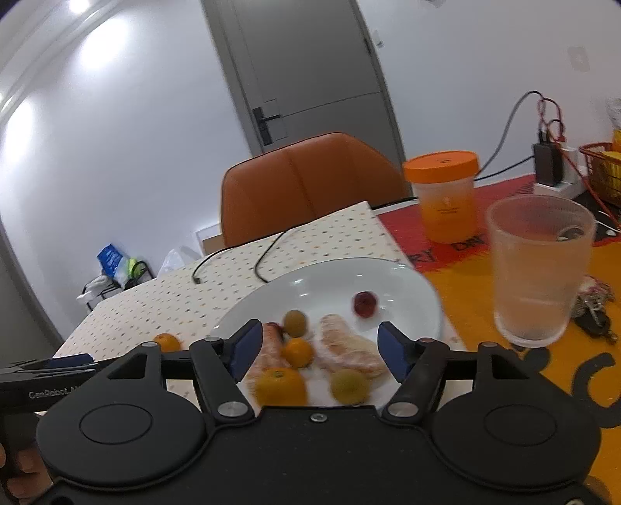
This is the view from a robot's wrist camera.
Q1. Which one is more in the foreground, the tub or the red fruit? Answer in a sentence.
A1. The red fruit is in front.

Q2. Please work out how wide the red fruit is. Answer in a sentence.
A2. It's about 0.022 m across.

Q3. Tell me the distance between the plate at (388,280) and the red fruit at (365,304). Answer in a sentence.
A3. The distance is about 0.036 m.

